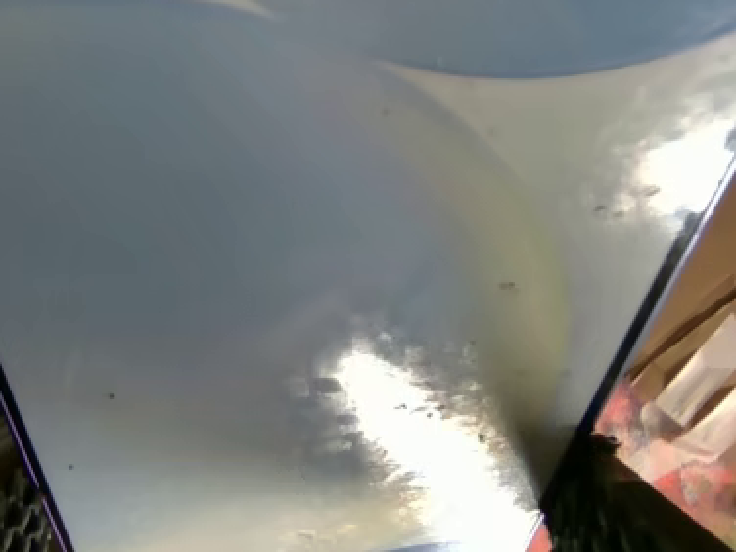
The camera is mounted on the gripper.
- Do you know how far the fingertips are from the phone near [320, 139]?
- 56 mm
